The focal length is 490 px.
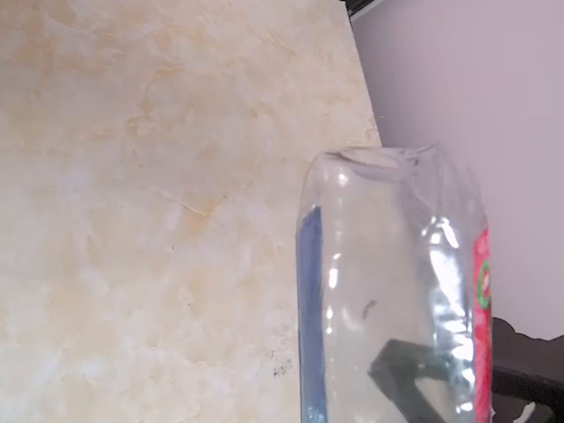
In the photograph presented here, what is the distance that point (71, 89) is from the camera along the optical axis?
0.359 m

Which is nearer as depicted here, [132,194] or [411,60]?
[132,194]

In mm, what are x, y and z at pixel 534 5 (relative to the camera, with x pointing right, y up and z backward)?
(285, 223, -608)

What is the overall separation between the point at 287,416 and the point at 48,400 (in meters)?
0.217

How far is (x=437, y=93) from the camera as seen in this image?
68.8 centimetres

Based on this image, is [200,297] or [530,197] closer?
[200,297]

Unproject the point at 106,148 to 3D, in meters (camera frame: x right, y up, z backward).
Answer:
(-0.141, 0.048, -0.370)

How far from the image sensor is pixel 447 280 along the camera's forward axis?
0.430 feet

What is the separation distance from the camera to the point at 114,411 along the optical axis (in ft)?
1.071

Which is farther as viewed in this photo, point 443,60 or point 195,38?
point 443,60

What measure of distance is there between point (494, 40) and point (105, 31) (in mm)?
477

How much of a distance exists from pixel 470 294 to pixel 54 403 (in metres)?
0.275

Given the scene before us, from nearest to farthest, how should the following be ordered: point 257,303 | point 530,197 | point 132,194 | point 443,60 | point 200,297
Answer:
point 132,194 → point 200,297 → point 257,303 → point 530,197 → point 443,60

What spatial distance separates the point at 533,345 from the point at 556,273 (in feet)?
0.283

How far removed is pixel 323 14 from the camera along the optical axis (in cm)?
65.0

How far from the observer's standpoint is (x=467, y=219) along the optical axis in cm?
12.9

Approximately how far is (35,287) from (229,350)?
0.559 feet

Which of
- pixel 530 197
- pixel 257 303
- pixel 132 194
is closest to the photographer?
pixel 132 194

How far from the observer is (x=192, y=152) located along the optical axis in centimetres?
43.2

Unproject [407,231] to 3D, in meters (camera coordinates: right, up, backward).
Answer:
(0.031, -0.005, -0.131)

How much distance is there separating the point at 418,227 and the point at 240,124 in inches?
14.74

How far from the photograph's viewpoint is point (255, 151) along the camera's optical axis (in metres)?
0.492

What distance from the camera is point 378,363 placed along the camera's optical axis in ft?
0.459
